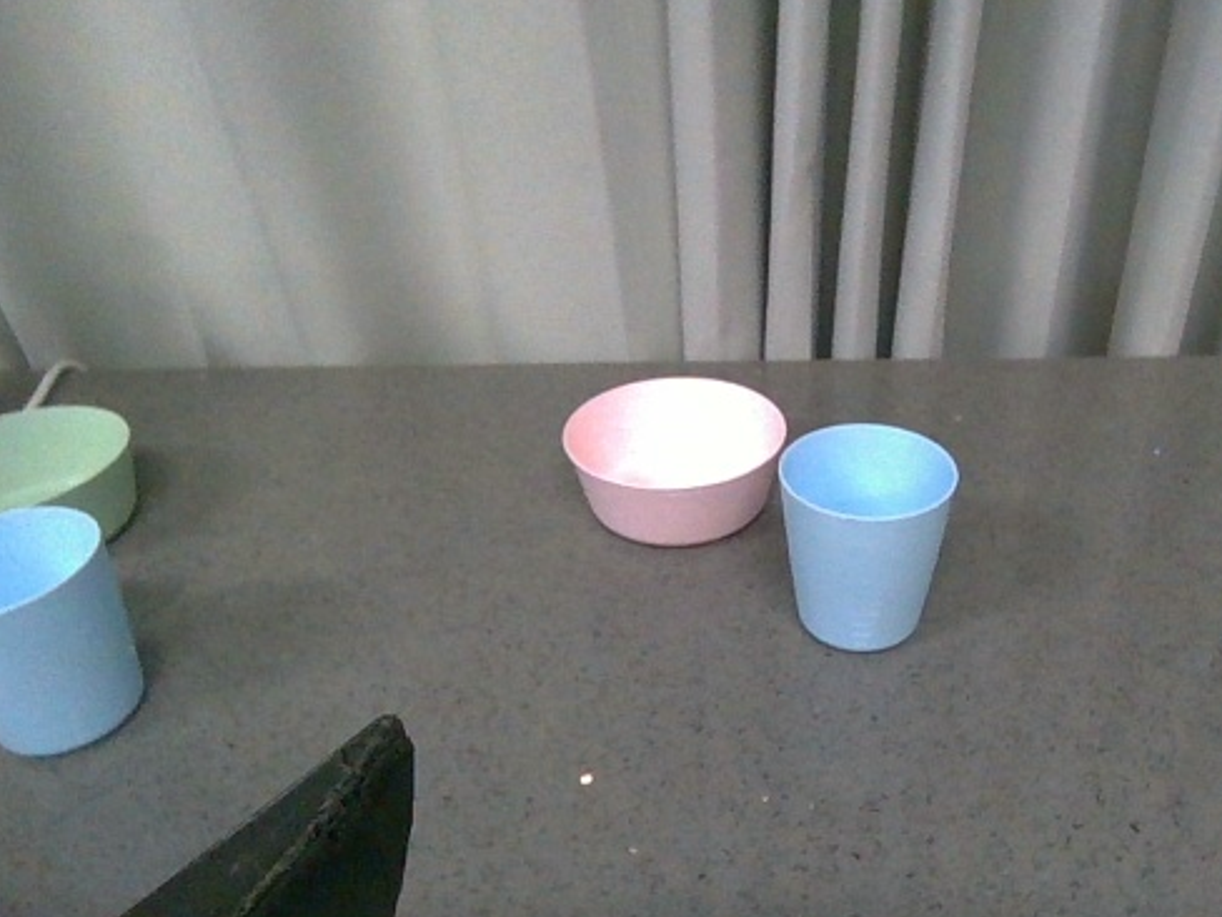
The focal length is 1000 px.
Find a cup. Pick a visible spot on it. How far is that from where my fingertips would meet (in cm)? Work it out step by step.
Where the fingertips would meet: pixel (817, 739), depth ≈ 10.0 cm
Cup: pixel (870, 489), depth ≈ 46.5 cm
Forward = object depth - fingertip depth = 46.5 - 10.0 = 36.5 cm
Right of the fingertips ≈ 5.3 cm
Down from the fingertips ≈ -3.4 cm
Distance = sqrt(forward^2 + right^2 + down^2) = sqrt(36.5^2 + 5.3^2 + (-3.4)^2) = 37.0 cm
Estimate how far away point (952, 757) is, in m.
0.395
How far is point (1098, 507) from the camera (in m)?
0.543
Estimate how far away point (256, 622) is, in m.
0.471
